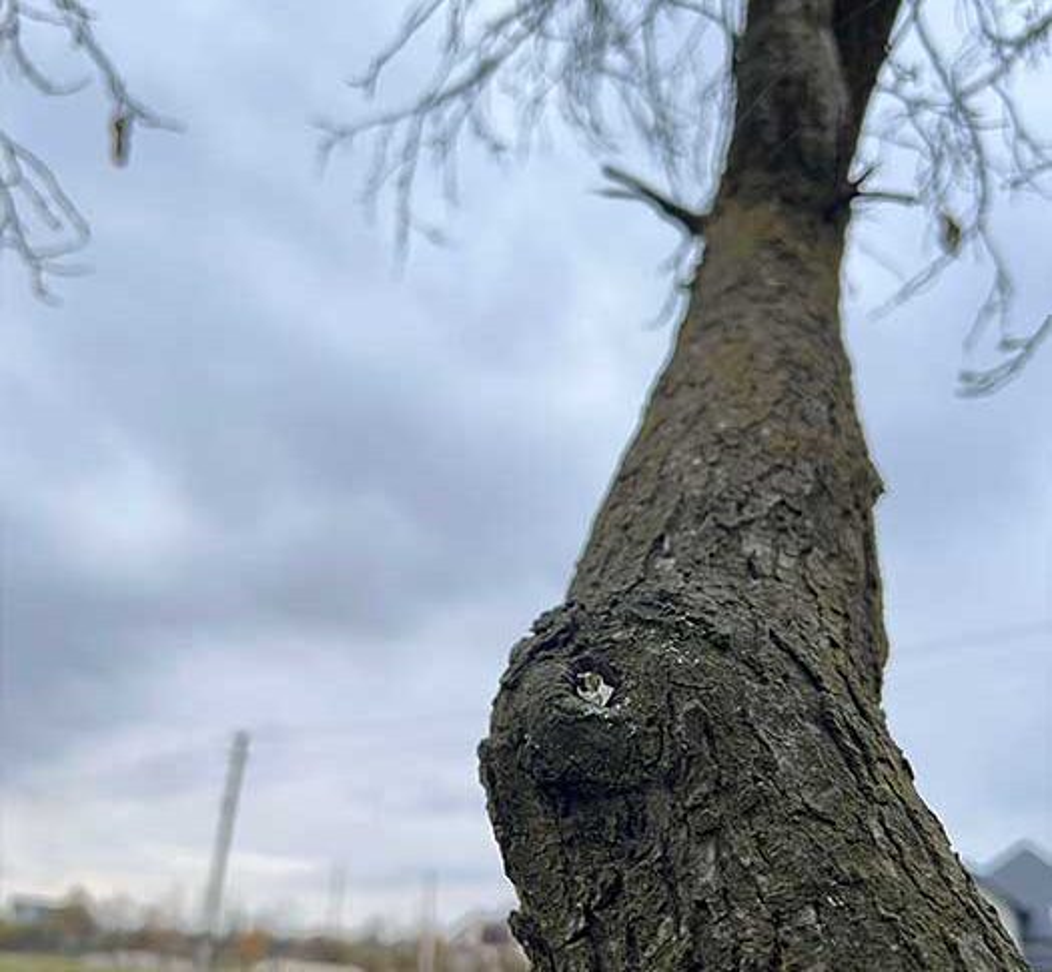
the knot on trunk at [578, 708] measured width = 100 millimeters
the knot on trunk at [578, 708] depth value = 939 millimeters
